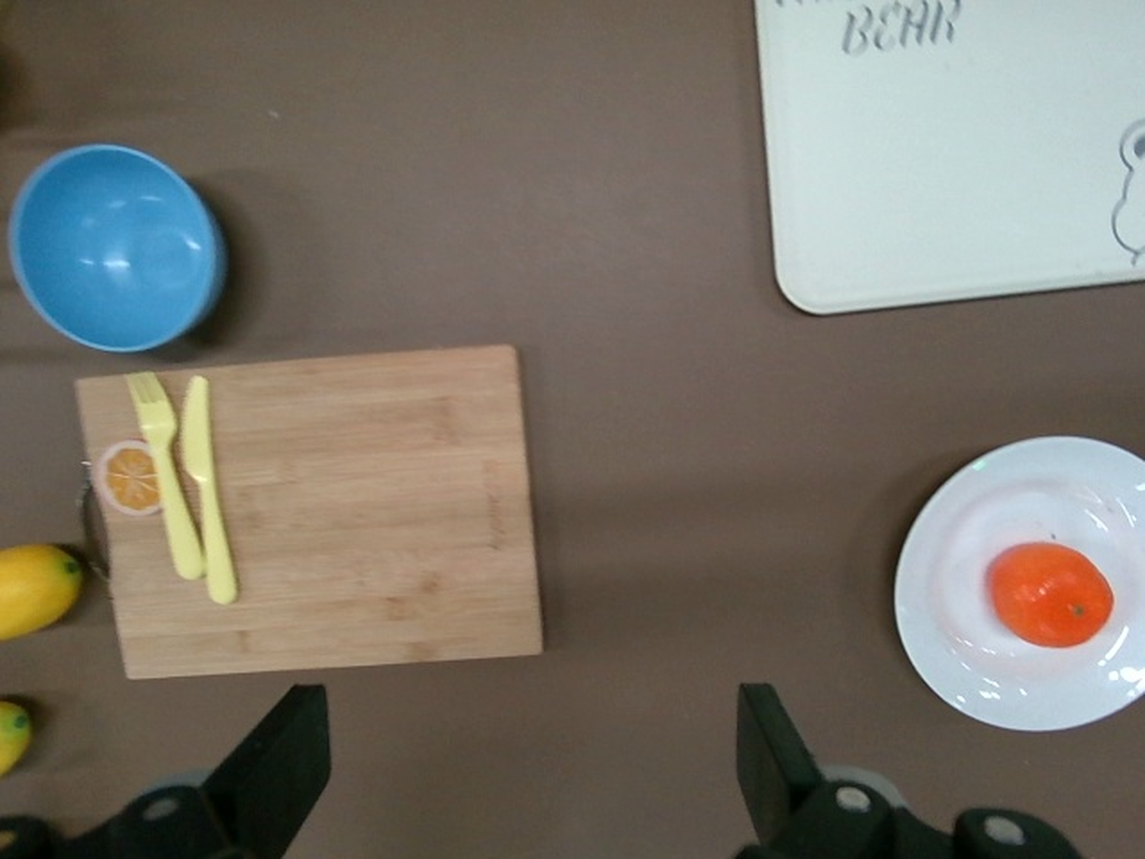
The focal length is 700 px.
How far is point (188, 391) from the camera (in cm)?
50.8
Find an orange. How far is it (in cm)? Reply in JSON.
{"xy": [1052, 595], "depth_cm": 47.9}
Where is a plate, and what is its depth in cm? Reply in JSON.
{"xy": [947, 627], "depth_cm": 53.1}
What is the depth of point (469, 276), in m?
0.510
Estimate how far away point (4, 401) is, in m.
0.524
